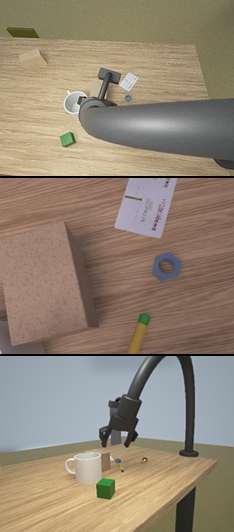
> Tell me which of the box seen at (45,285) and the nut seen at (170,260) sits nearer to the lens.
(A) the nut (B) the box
(B) the box
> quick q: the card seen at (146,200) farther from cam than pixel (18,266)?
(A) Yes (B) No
(A) Yes
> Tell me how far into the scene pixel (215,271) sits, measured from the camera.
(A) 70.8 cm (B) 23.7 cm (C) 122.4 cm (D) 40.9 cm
(B) 23.7 cm
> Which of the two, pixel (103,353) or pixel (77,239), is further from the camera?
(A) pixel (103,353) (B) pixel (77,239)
(B) pixel (77,239)
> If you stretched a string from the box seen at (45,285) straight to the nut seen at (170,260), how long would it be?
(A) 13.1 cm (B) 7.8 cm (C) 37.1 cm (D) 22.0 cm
(A) 13.1 cm
